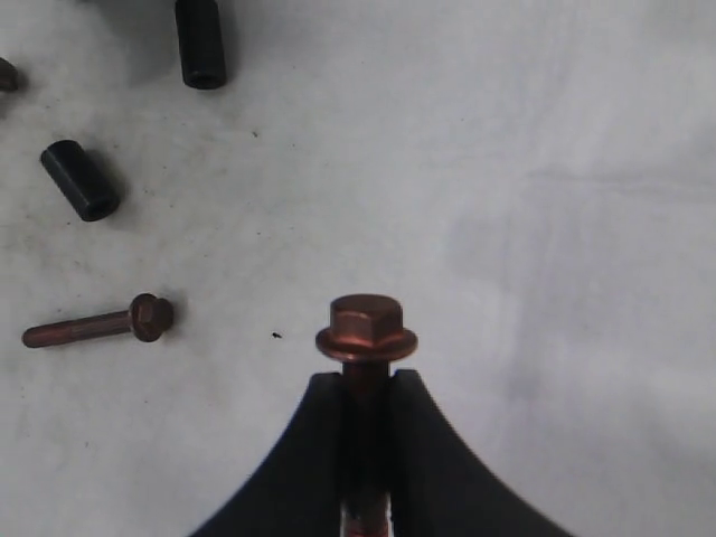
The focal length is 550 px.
Given the surface at (269, 344) and the copper bolt near (366, 327), return the one farther from the camera.
the surface at (269, 344)
Range to the surface at (600, 60), in inches?
about 8.0 inches
How far is the surface at (270, 130) from me, looking through this camera, in inches?
about 9.1 inches
Estimate the camera's range to the surface at (591, 115). I need it in inches.
about 8.0 inches
Tell me how far into the scene the surface at (476, 49) sits, measured from the camera. I need it in inches.
about 8.4 inches
How far back from the lens is the surface at (126, 429), in inches?
about 9.6 inches
The copper bolt near (366, 327) from the surface at (591, 115), distance, in inches?
about 5.8 inches
